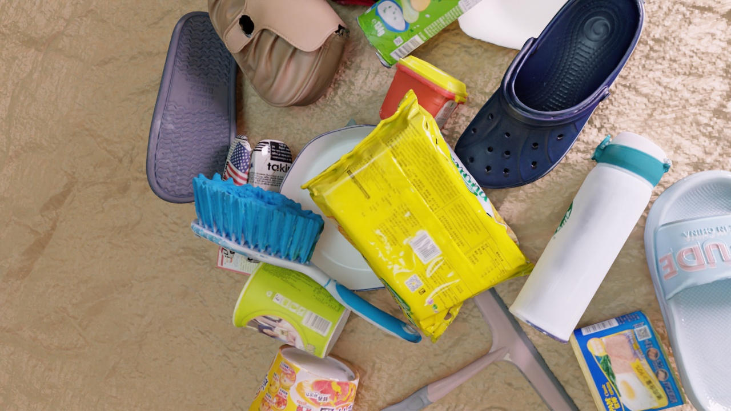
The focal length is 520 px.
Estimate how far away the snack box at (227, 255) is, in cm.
73.2
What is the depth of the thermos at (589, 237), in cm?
55.1
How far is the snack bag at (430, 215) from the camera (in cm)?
56.8
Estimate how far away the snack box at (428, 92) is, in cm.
61.1
